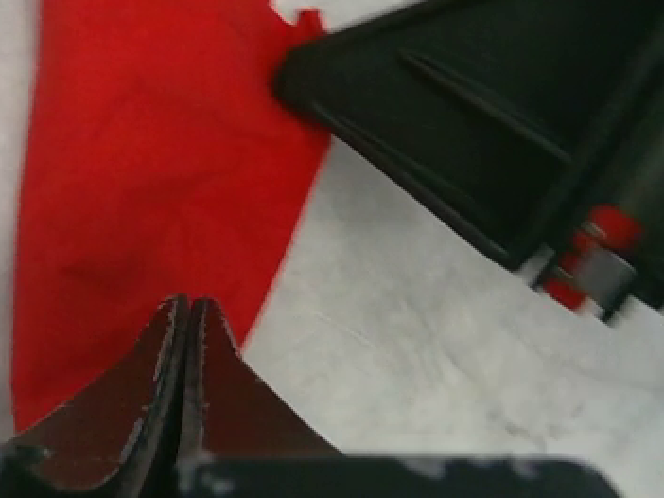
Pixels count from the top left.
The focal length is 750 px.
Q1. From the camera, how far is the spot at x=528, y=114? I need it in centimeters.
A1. It's about 15.7 cm away.

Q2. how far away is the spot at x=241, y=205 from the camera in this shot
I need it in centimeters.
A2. It's about 18.8 cm away.

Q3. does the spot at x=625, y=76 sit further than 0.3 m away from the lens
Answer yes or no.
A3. No

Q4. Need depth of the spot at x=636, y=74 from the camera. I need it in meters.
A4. Around 0.134 m.

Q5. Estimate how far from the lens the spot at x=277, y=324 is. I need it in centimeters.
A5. Roughly 19.9 cm.

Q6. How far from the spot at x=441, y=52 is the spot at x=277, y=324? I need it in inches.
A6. They're about 3.2 in apart.

